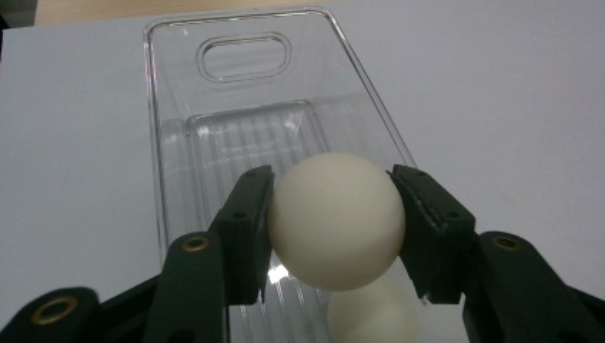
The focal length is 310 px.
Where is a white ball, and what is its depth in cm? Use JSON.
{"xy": [337, 215], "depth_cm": 6.8}
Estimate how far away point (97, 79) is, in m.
0.226
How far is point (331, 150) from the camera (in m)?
0.213
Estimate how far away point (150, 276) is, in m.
0.164
